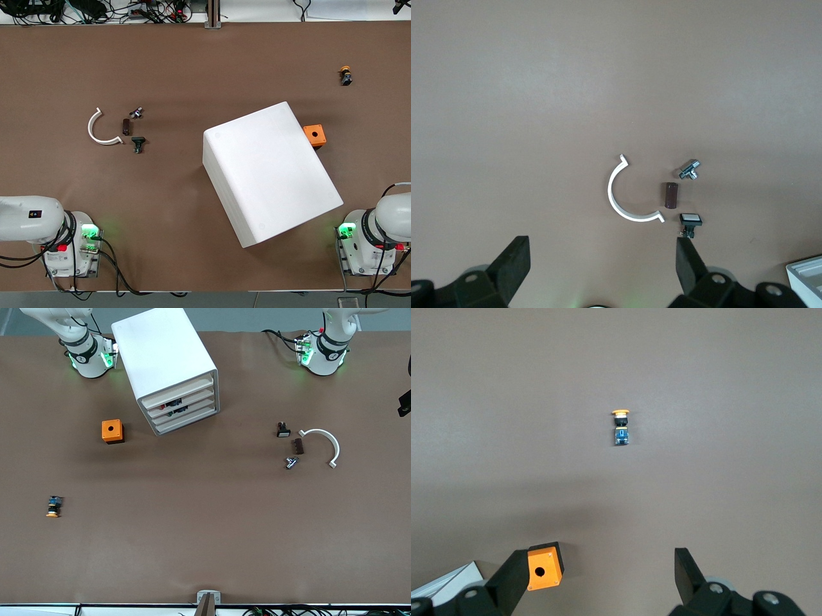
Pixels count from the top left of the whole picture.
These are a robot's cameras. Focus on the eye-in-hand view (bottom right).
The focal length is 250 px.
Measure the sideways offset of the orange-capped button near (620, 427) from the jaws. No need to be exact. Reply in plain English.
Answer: Looks like 20 millimeters to the right.
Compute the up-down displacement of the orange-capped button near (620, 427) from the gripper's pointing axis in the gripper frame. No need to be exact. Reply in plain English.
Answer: I'd say 92 millimeters up.
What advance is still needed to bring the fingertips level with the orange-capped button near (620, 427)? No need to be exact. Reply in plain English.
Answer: Around 397 millimeters to go.
